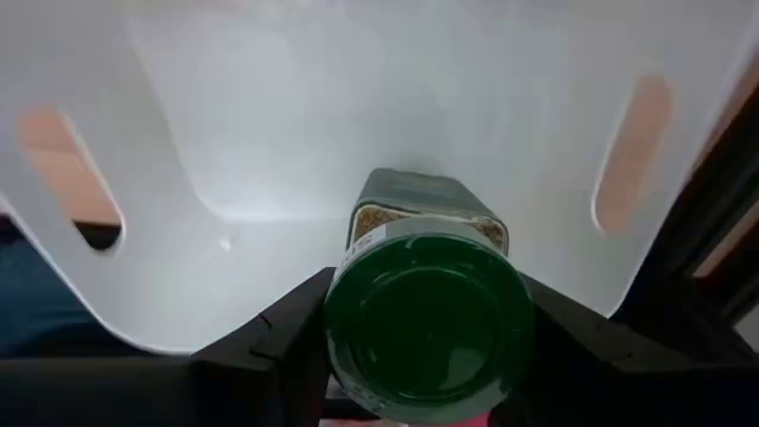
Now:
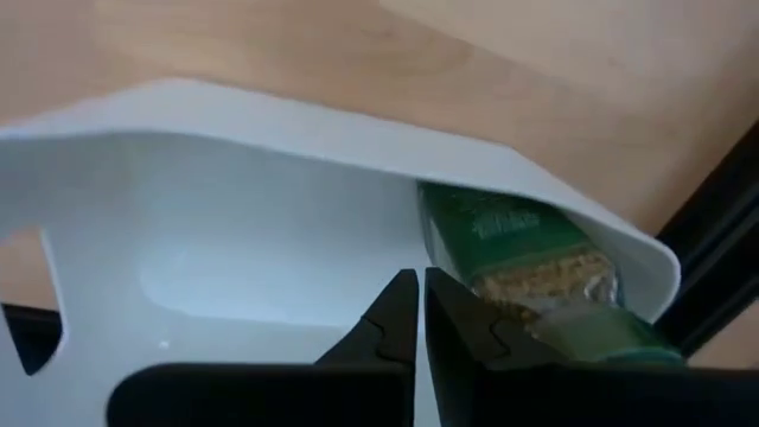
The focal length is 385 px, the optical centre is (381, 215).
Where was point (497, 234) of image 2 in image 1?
moved
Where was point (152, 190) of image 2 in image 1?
[181, 92]
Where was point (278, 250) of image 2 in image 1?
[310, 141]
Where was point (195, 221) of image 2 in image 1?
[226, 120]
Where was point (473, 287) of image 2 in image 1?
on the gripper
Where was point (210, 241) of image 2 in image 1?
[245, 140]
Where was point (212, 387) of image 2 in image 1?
on the gripper
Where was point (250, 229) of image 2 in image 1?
[278, 121]
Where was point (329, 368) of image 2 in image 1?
on the gripper
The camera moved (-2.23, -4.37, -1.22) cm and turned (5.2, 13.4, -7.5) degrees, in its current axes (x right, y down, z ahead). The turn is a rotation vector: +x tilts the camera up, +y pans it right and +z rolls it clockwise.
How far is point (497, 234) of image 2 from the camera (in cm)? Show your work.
In image 1: it moved, so can't triangulate
Depth: about 12.1 cm
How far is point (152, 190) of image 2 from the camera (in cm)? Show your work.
In image 1: (181, 92)
Lens distortion: small
Without the rotation = (181, 92) rotated by (-5.2, -13.4, 7.5) degrees = (77, 79)
Disparity in y = 79 - 190 = -111 px
Pixels from centre = 79 - 215 = -136 px
Depth = (focal length * move down - pixels from centre * move ahead) / disparity = (385 * (-4.37) - (-136) * (-1.22)) / (-111) = (-1682.45 - 165.92) / (-111) = -1848.37 / (-111) = 16.7 cm
